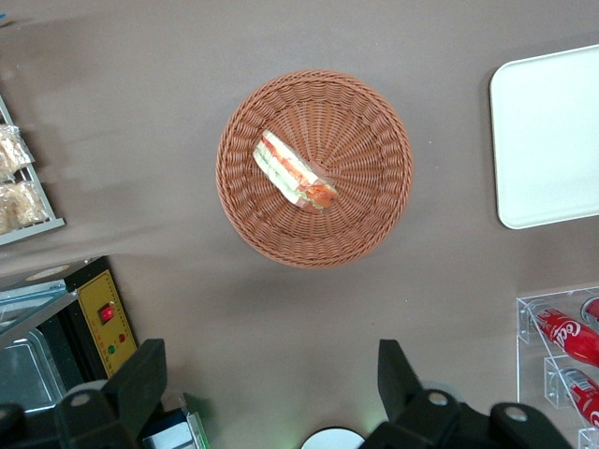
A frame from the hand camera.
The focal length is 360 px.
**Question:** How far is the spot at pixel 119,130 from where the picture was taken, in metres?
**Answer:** 0.579 m

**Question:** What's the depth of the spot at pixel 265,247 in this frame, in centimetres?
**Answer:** 56.8 cm

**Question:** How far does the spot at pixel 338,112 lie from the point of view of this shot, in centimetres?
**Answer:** 56.0 cm

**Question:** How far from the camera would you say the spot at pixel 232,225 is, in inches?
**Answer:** 24.1 in

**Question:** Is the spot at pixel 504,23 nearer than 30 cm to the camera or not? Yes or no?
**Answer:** no

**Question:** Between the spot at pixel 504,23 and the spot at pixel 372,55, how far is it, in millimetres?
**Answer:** 201 mm

